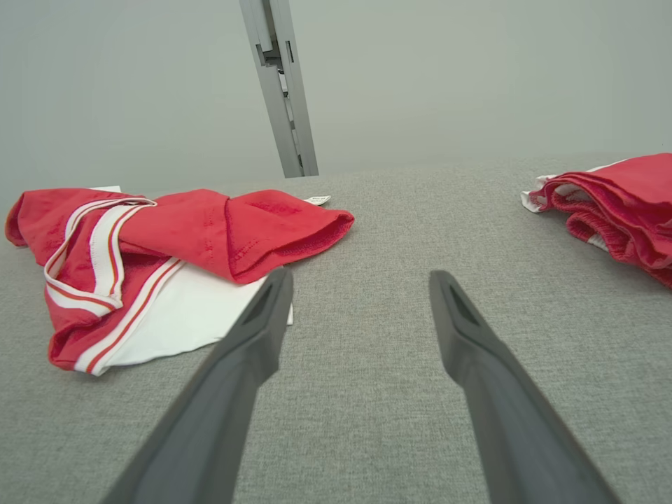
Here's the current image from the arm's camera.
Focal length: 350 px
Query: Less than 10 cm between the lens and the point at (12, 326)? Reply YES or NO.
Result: NO
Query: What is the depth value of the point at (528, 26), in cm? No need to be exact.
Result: 57 cm
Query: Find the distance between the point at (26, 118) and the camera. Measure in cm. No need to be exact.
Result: 72 cm
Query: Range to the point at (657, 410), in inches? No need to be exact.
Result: 6 in
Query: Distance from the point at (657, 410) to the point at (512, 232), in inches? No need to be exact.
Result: 6 in
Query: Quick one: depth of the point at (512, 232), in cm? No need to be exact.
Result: 28 cm
